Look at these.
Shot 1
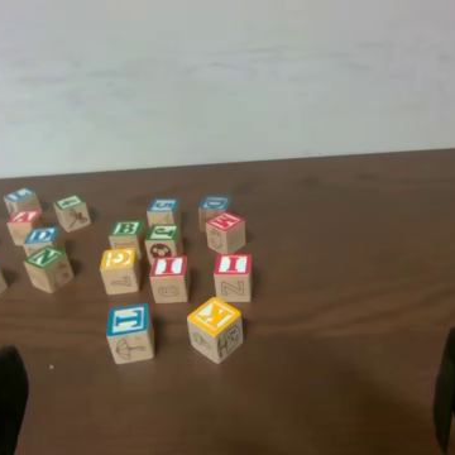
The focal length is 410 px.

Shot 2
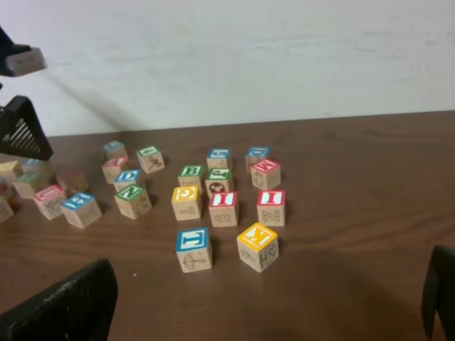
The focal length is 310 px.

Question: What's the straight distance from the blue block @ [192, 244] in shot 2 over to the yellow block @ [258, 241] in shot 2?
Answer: Roughly 64mm

